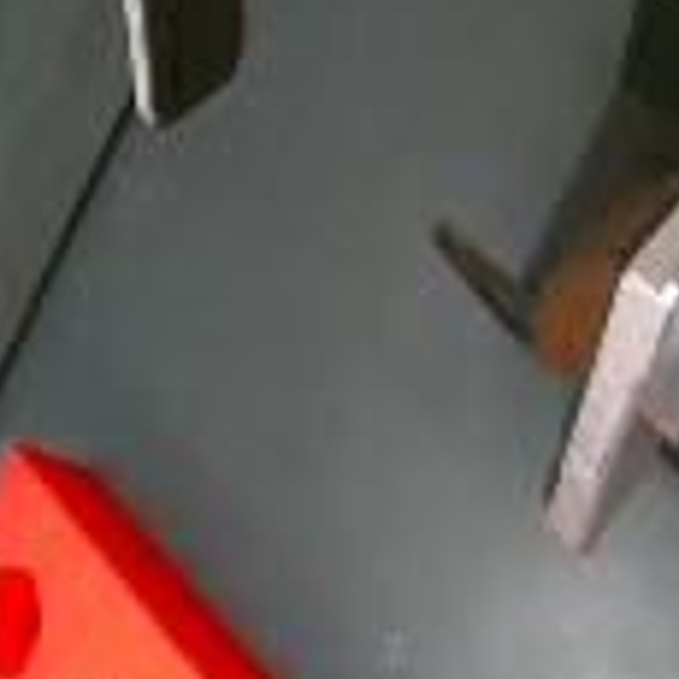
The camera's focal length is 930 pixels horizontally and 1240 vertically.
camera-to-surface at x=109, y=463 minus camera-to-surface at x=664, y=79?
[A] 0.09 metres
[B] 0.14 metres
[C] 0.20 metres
A
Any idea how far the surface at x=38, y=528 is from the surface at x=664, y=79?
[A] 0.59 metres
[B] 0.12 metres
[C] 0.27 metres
C
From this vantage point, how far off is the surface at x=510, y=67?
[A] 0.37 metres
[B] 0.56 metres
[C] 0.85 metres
A
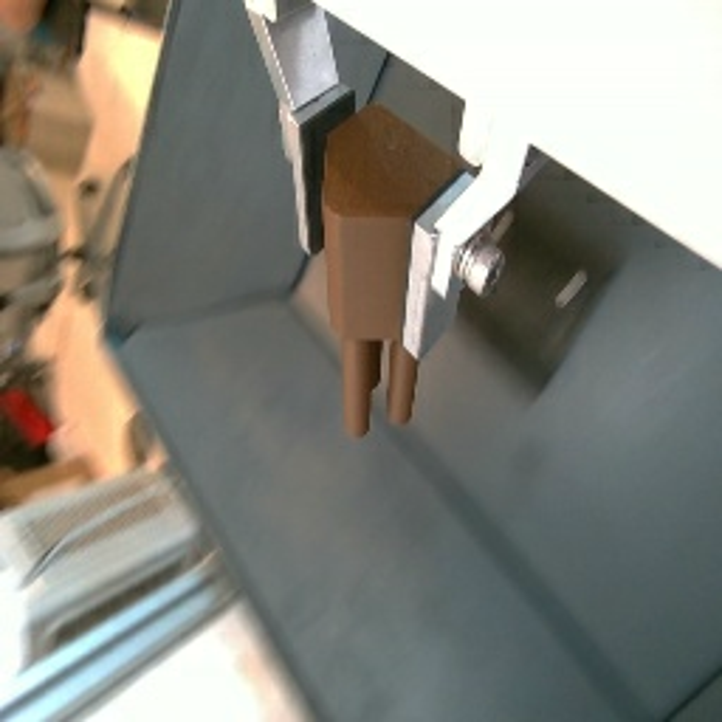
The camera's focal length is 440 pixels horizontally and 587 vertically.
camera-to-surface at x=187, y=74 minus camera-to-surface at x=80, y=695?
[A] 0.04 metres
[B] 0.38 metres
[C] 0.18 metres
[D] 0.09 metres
D
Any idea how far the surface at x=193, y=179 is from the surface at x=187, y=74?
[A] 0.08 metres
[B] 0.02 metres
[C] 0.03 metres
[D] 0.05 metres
A
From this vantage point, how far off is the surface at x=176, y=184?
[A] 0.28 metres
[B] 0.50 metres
B
